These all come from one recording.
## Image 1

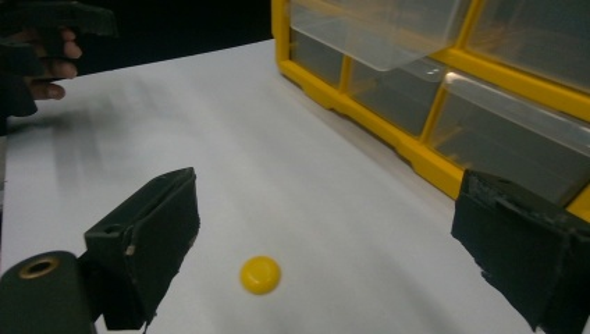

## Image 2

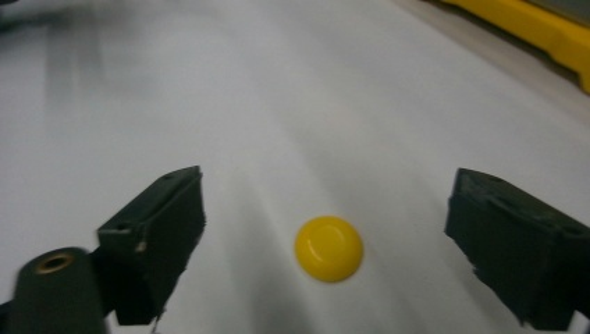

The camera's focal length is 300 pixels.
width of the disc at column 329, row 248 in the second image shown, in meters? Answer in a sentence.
Measured across, the disc at column 329, row 248 in the second image shown comes to 0.029 meters.
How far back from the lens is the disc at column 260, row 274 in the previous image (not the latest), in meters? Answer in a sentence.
From the lens, the disc at column 260, row 274 in the previous image (not the latest) is about 0.214 meters away.
